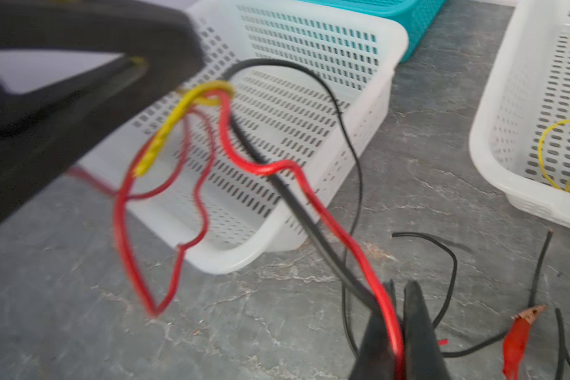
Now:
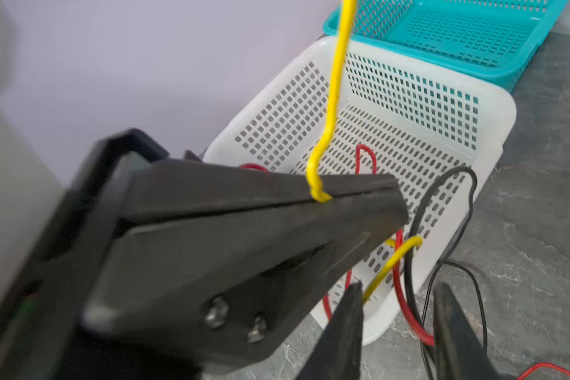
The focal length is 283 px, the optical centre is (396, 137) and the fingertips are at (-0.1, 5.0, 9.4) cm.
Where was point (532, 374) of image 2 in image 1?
[432, 286]
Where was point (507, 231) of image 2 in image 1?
[411, 166]
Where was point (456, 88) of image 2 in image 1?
[354, 28]
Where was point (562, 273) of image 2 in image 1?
[459, 194]
